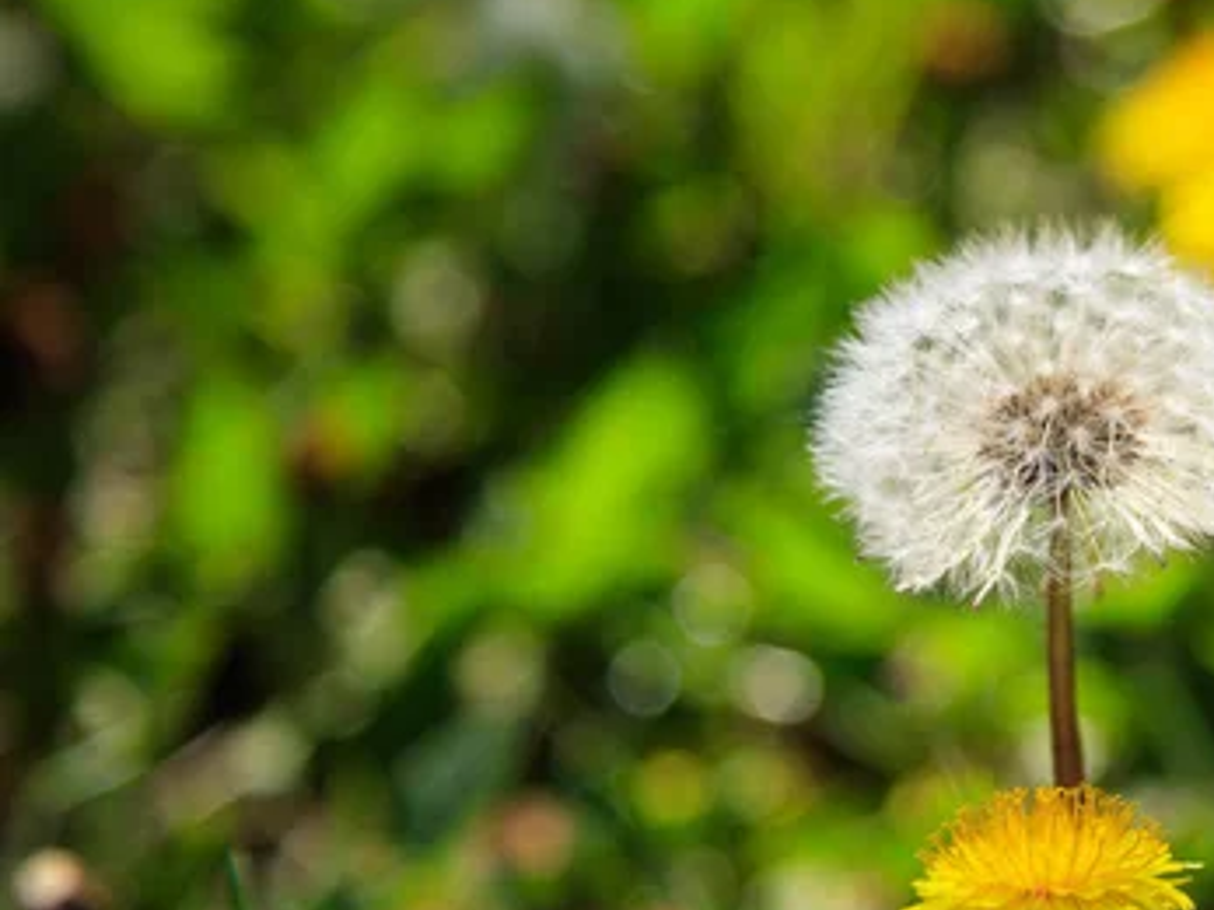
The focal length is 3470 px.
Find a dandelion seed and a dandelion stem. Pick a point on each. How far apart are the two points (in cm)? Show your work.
Dandelion seed: at (1054, 418), depth ≈ 34.1 cm
Dandelion stem: at (1061, 684), depth ≈ 33.0 cm
Gap in the image plane ≈ 2.5 cm
Depth gap = 34.1 - 33.0 = 1.1 cm
Straight-line distance = √(gap in the image plane² + depth gap²) = √(2.5² + 1.1²) = 2.7 cm
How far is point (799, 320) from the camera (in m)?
0.543
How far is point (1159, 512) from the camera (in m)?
0.338
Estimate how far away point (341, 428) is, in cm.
55.2
